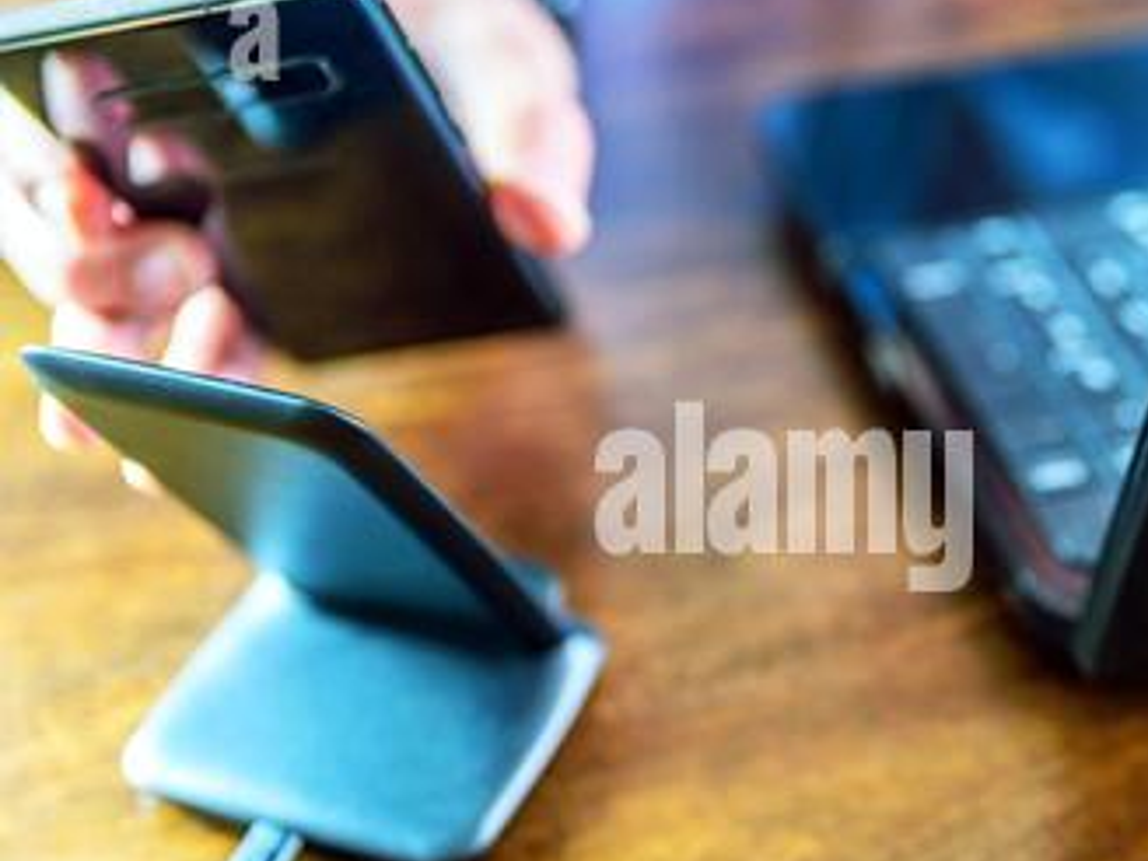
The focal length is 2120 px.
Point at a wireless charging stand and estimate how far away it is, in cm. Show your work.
Position in the image: (341, 631)
Edges: (54, 351), (502, 827)
Size in the image = sqrt((502 - 54)^2 + (827 - 351)^2) = 654 px
Real size: about 12.7 cm
Depth = focal length * real size / size in the image = 2120 * 12.7 / 654 = 41.2 cm
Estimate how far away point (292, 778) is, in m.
0.410
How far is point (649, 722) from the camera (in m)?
0.429
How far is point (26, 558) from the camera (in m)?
0.456
